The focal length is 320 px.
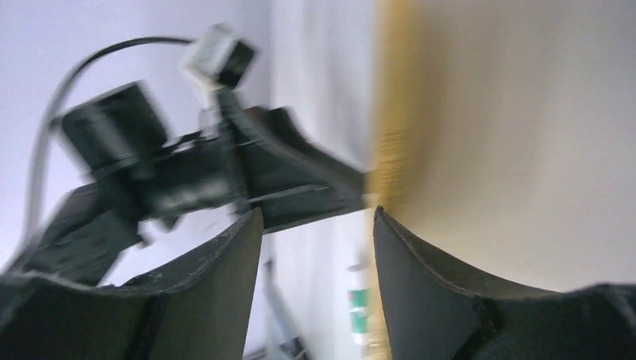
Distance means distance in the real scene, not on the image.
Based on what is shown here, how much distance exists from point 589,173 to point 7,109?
66.5 cm

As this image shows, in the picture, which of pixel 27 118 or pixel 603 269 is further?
pixel 27 118

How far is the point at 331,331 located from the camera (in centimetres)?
44.7

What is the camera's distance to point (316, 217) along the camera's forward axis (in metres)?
0.226

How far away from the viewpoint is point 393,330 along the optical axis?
4.30 inches

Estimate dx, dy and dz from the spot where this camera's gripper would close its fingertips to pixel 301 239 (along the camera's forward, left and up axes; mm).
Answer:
(365, 28, -77)

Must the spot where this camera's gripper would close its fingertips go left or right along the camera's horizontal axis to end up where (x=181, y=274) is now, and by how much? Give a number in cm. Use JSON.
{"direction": "left", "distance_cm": 3.2}

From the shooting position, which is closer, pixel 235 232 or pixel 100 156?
pixel 235 232

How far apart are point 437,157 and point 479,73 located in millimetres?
62

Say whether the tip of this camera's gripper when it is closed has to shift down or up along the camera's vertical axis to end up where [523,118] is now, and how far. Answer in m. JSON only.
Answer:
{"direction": "up", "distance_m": 0.050}

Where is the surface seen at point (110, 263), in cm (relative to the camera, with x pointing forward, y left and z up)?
(26.4, 17.3, -6.9)

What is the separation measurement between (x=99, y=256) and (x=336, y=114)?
0.851 ft

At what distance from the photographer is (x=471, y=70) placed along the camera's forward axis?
0.198m

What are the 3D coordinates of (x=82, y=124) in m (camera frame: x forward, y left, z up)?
(0.240, 0.179, 0.042)

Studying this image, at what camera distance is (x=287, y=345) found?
0.607 m

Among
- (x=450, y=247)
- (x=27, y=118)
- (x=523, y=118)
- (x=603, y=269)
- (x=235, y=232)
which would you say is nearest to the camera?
(x=235, y=232)

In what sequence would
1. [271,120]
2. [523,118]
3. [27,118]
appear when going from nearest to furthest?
[523,118]
[271,120]
[27,118]

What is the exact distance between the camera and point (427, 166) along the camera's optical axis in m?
0.240

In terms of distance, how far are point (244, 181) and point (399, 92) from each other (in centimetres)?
13.0

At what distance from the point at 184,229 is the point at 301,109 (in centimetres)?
36.9

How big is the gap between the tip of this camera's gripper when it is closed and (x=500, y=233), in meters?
0.119

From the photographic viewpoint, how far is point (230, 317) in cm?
9.6

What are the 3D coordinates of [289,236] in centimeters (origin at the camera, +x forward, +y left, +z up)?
(56.6, 5.4, -9.9)

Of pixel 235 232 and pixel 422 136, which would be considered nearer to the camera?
pixel 235 232

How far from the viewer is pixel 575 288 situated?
0.517 ft

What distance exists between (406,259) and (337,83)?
28.8 cm

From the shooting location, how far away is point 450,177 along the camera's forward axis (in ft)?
0.731
